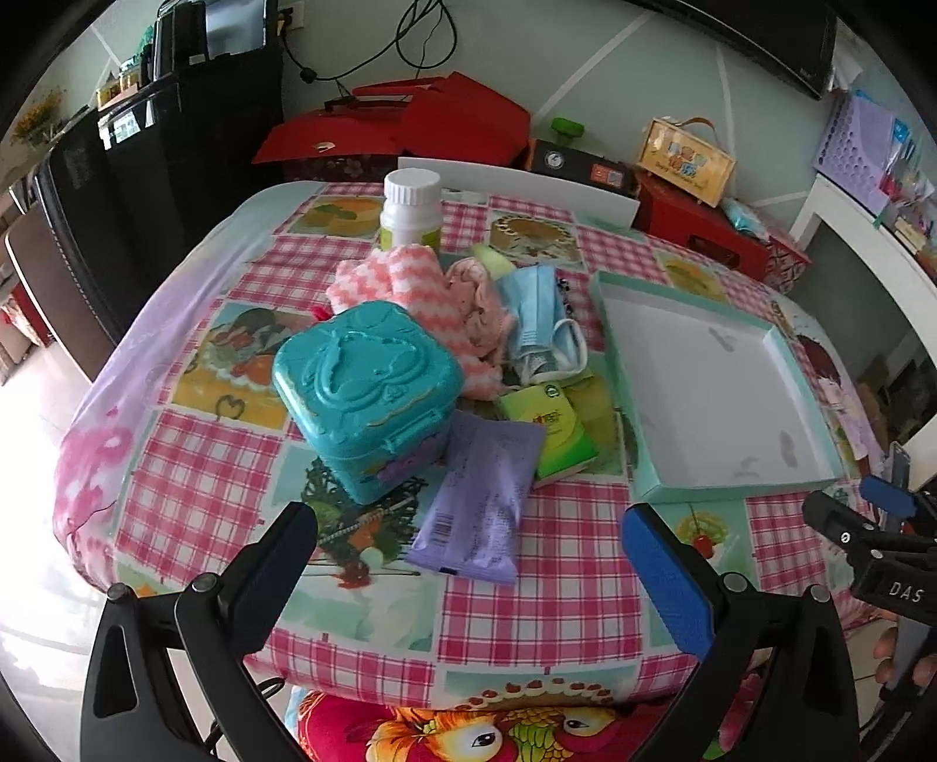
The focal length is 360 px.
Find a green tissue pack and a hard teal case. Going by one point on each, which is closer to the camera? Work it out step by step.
Green tissue pack: pixel (551, 428), depth ~ 22.7 cm
Hard teal case: pixel (363, 393), depth ~ 15.1 cm
Compare the depths: 15.1 < 22.7
Closer: hard teal case
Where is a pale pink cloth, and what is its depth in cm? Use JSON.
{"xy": [478, 299], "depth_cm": 24.9}
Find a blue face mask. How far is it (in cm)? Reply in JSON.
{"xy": [539, 323], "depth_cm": 24.3}
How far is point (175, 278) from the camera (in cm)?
30.4
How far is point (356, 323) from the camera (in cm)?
17.9
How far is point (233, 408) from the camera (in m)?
0.231
